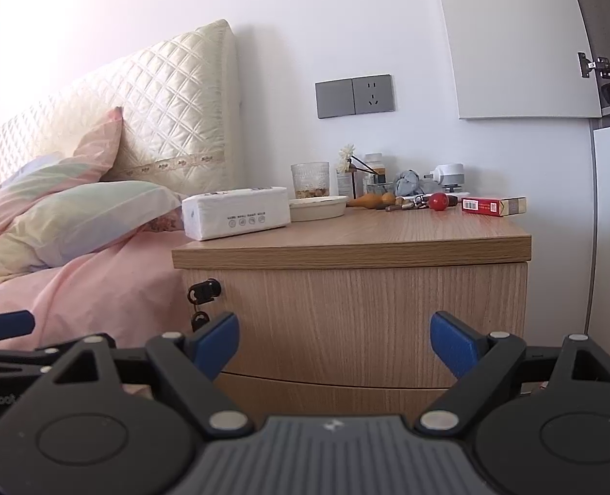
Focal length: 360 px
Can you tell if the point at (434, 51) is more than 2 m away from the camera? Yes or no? no
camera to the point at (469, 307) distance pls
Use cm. 32.6 cm
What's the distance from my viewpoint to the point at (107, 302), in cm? 41.1 cm
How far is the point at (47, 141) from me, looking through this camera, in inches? 34.8 in
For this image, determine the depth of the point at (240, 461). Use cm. 4.8 cm
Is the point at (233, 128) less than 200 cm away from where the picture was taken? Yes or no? yes
